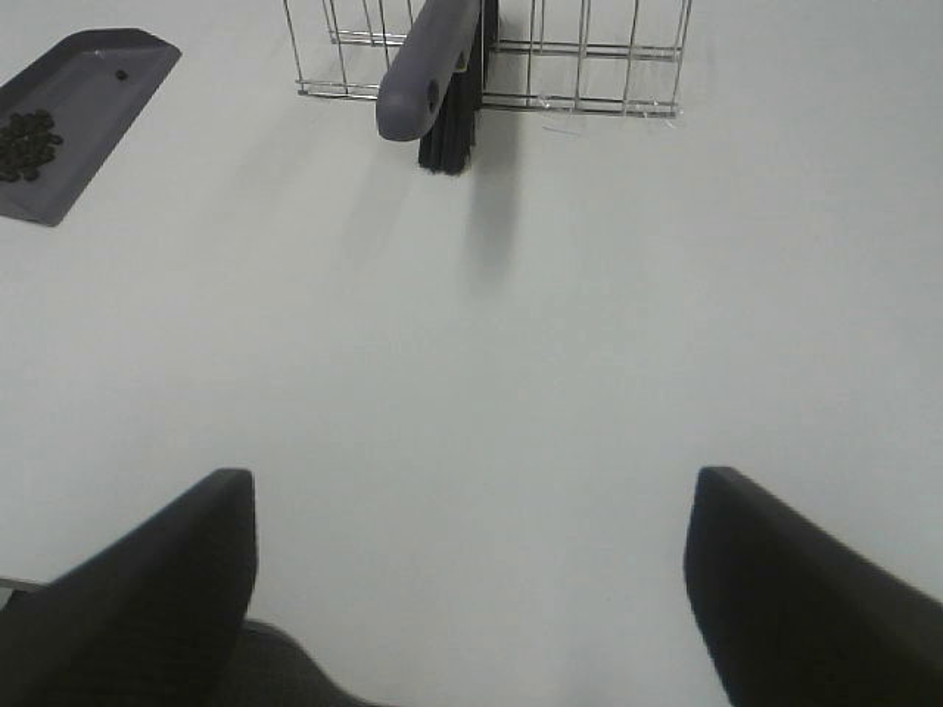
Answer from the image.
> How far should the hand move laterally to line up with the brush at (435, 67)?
left: 1.3 centimeters
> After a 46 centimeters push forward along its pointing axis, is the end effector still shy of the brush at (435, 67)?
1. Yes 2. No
2
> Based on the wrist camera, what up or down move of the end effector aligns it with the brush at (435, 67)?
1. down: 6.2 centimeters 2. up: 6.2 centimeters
2
